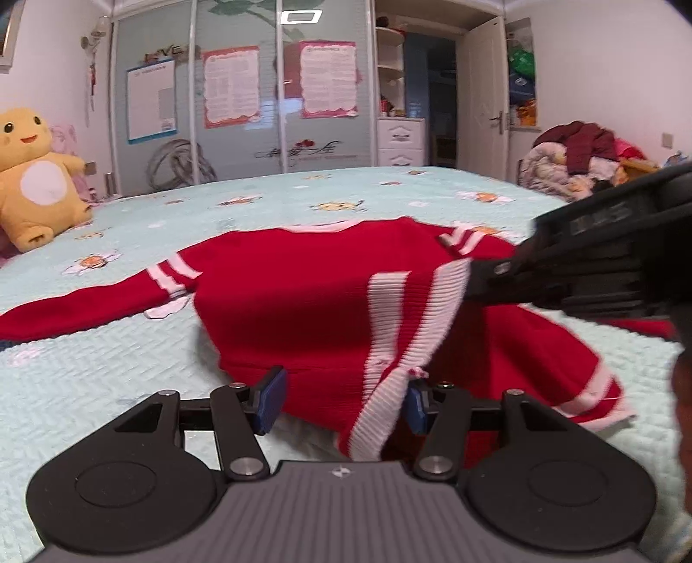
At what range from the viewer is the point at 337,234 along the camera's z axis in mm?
499

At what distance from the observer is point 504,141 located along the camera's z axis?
7.430ft

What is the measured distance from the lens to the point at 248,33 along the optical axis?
67.73 inches

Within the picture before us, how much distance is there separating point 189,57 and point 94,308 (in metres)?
2.37

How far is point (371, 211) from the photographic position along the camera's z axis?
2.319ft

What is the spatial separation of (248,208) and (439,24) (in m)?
3.13

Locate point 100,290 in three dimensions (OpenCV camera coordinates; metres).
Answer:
(-0.335, -0.005, 0.357)

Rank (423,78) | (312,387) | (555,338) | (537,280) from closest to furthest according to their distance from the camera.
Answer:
(537,280), (312,387), (555,338), (423,78)

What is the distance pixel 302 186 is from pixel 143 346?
905 millimetres

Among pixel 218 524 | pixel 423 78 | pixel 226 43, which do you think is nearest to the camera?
pixel 218 524

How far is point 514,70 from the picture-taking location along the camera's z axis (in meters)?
1.97

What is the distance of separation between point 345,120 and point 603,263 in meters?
2.45

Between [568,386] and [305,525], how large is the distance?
214 millimetres

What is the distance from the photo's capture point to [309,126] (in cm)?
214.2

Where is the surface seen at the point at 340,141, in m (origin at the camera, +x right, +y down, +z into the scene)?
(-0.006, -1.147, 2.231)

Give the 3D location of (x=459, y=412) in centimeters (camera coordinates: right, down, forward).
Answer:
(3.3, 3.3, 8.2)

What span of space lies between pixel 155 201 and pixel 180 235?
2.265 ft

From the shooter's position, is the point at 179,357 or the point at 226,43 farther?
the point at 226,43

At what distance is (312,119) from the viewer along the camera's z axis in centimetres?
212.0

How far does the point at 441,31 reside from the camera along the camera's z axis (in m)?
2.37

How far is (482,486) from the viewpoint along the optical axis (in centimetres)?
5.2

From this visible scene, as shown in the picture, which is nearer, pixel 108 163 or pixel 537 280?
pixel 537 280

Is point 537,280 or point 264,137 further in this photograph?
point 264,137
